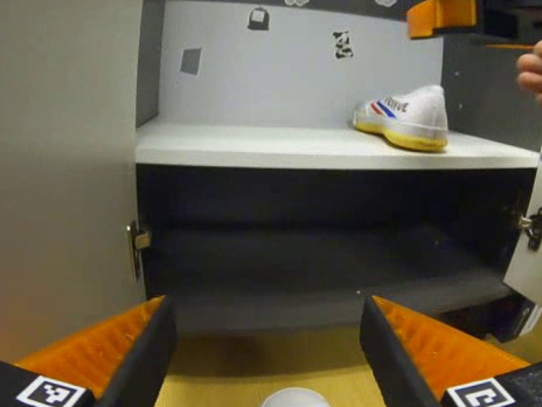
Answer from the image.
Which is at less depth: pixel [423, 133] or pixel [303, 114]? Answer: Pixel [423, 133].
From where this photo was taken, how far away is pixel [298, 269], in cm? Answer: Approximately 46.5 cm.
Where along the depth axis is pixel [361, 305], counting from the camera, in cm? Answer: Approximately 38.9 cm.
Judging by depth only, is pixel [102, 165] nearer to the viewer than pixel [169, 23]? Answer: Yep.
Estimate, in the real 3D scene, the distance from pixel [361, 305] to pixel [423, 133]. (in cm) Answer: Approximately 21.6 cm.
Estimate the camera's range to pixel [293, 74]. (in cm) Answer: Approximately 54.4 cm.
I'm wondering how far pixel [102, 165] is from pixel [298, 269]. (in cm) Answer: Approximately 30.8 cm.
